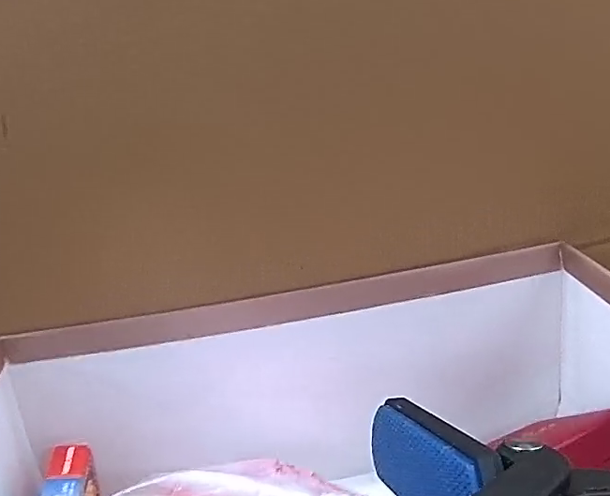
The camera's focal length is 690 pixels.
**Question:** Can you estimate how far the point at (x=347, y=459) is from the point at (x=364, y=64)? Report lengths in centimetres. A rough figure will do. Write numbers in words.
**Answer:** twenty-one centimetres

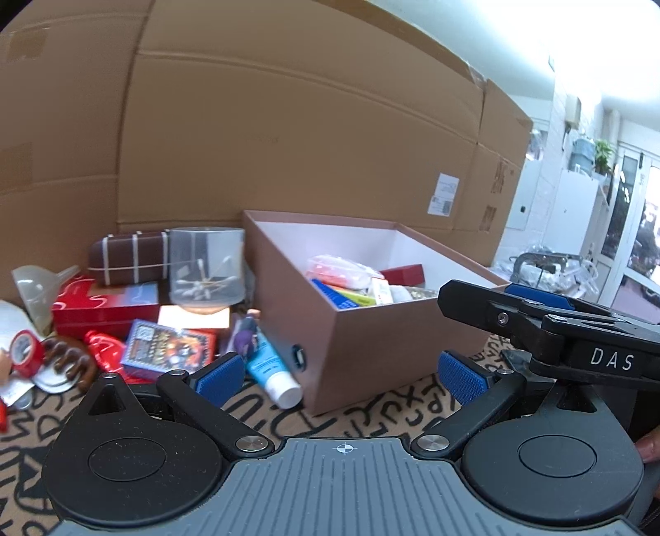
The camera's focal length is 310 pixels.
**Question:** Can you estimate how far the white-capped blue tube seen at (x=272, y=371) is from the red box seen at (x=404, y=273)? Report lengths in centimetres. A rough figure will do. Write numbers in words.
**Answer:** twenty-nine centimetres

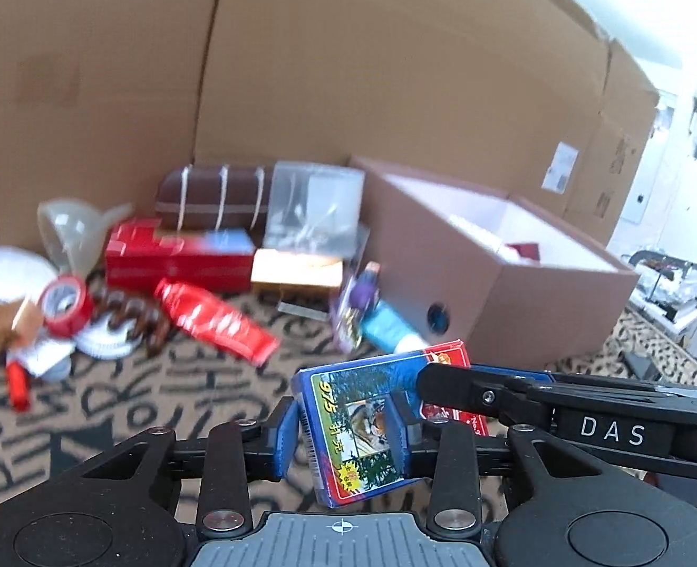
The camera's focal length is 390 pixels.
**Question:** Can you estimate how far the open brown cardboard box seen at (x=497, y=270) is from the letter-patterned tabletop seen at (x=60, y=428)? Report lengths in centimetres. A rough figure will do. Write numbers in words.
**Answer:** thirty-one centimetres

